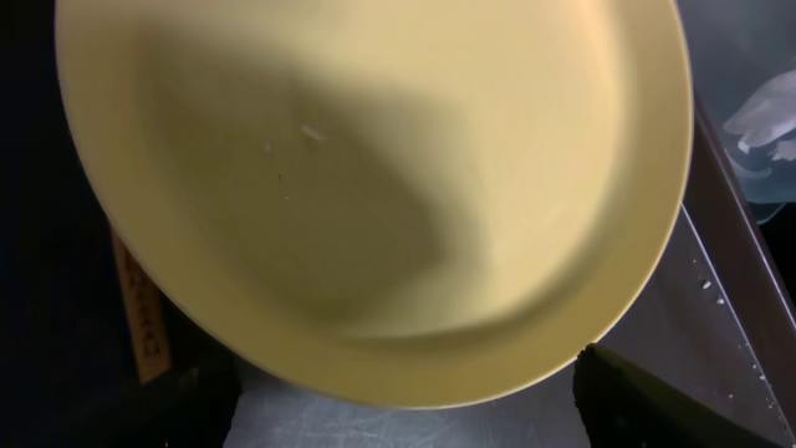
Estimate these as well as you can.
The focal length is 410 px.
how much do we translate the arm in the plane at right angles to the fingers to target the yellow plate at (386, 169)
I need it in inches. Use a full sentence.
Before approaching the yellow plate, the arm must first move 0.2 inches to the left and 1.3 inches up.
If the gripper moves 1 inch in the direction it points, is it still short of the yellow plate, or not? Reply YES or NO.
YES
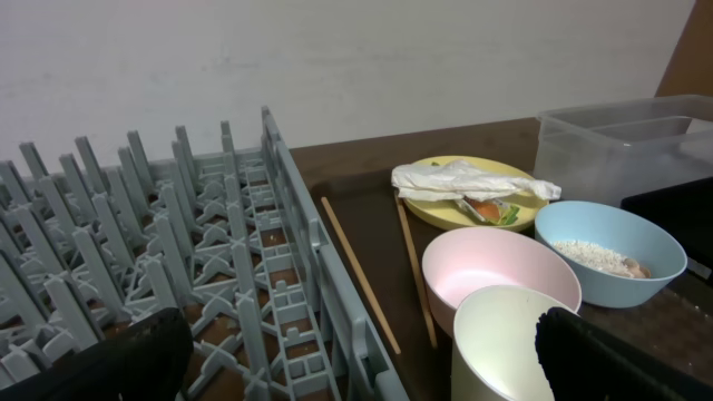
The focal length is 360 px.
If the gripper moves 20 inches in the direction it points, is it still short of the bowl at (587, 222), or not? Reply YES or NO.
NO
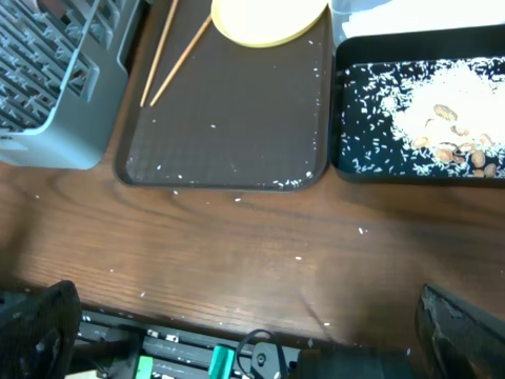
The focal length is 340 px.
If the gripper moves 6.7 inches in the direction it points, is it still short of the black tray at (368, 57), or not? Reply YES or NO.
YES
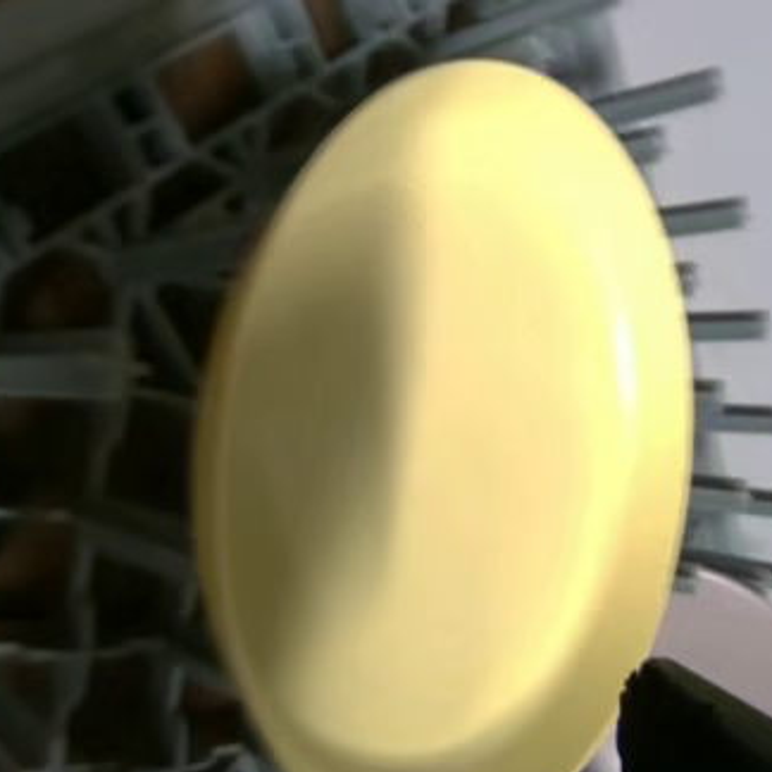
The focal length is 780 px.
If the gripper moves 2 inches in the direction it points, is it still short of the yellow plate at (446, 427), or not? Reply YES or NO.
YES
